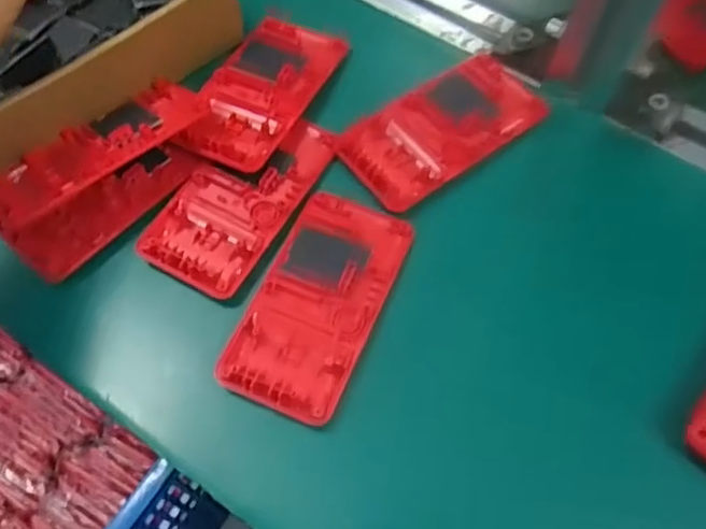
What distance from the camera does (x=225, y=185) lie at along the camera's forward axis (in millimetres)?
372

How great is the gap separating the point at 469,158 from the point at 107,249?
0.690ft

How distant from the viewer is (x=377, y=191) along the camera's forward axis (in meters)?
0.375

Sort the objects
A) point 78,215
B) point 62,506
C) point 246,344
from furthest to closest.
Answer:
1. point 62,506
2. point 78,215
3. point 246,344

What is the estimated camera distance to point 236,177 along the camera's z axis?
0.372 meters

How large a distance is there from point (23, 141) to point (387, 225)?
0.202 m

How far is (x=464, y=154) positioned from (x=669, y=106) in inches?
5.17

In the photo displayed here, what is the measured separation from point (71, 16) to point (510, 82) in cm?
28.1

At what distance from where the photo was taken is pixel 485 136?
0.390 metres

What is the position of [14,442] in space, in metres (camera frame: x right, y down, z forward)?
(-0.428, 0.225, 0.837)

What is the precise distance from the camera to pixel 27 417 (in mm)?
851

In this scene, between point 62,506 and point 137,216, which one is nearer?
point 137,216

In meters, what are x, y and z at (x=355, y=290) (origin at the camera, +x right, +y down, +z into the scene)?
(0.001, 0.014, 0.343)

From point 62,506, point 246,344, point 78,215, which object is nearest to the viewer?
point 246,344

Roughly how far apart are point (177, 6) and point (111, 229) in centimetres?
13.1

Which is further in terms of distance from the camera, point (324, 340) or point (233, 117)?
point (233, 117)

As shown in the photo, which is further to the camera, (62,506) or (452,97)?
(62,506)

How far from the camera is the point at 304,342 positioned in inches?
13.10

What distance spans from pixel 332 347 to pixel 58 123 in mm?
197

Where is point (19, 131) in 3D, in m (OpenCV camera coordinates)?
(-0.177, -0.071, 0.352)

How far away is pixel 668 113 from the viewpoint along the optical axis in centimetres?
40.0

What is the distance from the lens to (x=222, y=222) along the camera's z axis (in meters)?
0.365

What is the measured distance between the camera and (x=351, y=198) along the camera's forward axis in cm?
37.5
